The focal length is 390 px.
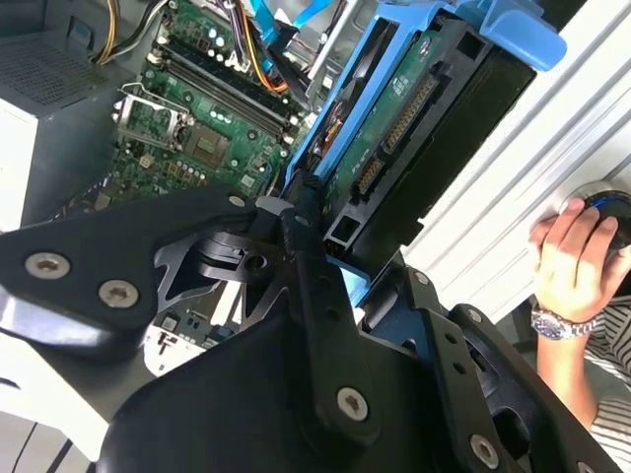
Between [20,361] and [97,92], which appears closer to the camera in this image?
[20,361]

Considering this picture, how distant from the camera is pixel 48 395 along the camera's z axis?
62mm

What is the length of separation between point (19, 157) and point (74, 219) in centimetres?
29.3

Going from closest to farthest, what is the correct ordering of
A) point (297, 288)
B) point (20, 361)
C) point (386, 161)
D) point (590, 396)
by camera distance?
point (20, 361)
point (297, 288)
point (386, 161)
point (590, 396)

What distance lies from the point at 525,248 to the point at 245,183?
1.157 feet

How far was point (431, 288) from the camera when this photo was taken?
126 millimetres

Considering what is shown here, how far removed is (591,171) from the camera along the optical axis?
422mm

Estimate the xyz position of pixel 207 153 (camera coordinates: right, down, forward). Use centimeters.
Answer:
(-11.7, -9.0, 43.2)

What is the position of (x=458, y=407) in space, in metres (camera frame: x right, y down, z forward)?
(0.028, 0.033, 0.074)

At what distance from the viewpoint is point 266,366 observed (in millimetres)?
72

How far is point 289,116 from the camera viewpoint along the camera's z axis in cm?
38.9

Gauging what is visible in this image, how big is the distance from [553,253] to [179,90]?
43.3 centimetres

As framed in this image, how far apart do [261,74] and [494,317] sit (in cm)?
44.3

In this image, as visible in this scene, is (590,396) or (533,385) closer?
(533,385)

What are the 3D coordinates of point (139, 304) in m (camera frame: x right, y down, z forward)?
(-0.030, 0.012, 0.067)

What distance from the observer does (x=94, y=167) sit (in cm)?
42.6

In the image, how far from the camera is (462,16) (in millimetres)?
99

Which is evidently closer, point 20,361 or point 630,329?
point 20,361

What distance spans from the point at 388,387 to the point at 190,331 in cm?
34.4

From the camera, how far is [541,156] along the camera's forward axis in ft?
1.370

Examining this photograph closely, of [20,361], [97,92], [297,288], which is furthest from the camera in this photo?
[97,92]

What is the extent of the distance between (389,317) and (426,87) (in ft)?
0.227

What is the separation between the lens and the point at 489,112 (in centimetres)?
10.3
